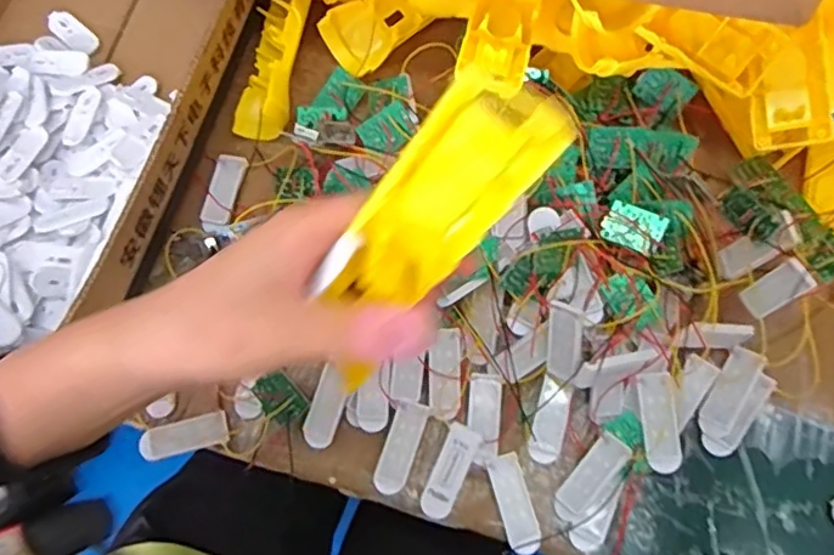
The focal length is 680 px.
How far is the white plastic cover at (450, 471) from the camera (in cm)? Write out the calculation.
Opposite edges: (468, 428), (430, 519)
Actual size ≈ 6.0 cm
Size in the image = √((468 − 430)² + (519 − 428)²) = 99 px
Distance = focal length × actual size ÷ size in the image = 680 × 6.0 ÷ 99 = 41.2 cm
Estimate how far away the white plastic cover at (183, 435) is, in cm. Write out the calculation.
Opposite edges: (138, 448), (227, 424)
Actual size ≈ 5.9 cm
Size in the image = √((227 − 138)² + (448 − 424)²) = 92 px
Distance = focal length × actual size ÷ size in the image = 680 × 5.9 ÷ 92 = 43.6 cm
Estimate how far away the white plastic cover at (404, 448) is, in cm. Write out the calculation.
Opposite edges: (415, 403), (384, 495)
Actual size ≈ 6.1 cm
Size in the image = √((415 − 384)² + (495 − 403)²) = 97 px
Distance = focal length × actual size ÷ size in the image = 680 × 6.1 ÷ 97 = 42.8 cm
